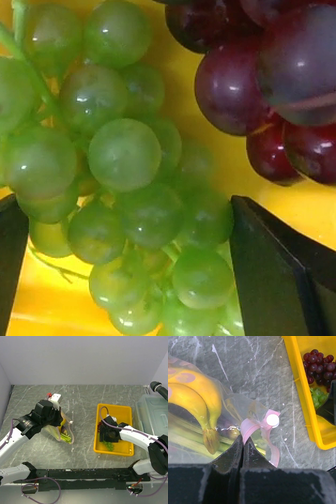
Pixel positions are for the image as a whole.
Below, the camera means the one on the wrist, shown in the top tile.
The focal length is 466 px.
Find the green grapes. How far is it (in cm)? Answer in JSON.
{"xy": [114, 160], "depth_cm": 10.9}
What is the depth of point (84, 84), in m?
0.11
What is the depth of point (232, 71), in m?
0.09
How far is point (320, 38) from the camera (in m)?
0.07
